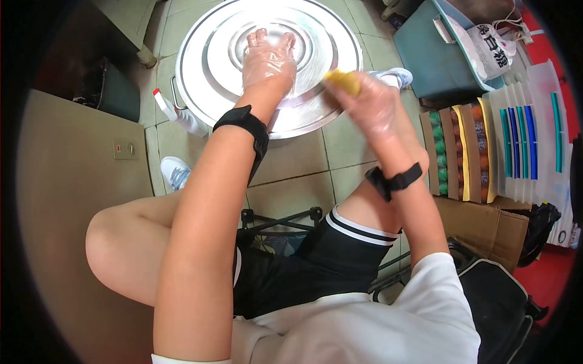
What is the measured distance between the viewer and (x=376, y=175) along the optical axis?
0.321 m

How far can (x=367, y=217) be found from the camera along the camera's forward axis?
36.0cm

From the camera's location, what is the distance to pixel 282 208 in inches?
24.77

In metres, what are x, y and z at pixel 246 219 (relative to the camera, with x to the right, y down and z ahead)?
(-0.183, 0.133, 0.605)

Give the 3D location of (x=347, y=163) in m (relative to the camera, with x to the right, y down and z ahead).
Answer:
(0.174, -0.060, 0.673)

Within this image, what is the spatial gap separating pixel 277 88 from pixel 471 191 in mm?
833

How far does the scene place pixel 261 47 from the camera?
227mm

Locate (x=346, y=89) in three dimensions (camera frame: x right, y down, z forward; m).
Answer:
(0.068, -0.135, 0.251)

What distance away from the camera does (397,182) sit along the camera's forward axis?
0.275 metres

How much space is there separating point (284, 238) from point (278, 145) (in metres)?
0.313

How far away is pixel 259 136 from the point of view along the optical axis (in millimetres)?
195

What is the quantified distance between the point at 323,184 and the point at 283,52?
0.484 m

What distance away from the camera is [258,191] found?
61.7 cm

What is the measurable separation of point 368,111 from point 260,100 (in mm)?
158

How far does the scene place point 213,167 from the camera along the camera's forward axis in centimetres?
14.9

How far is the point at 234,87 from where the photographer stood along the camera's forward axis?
25.8 centimetres
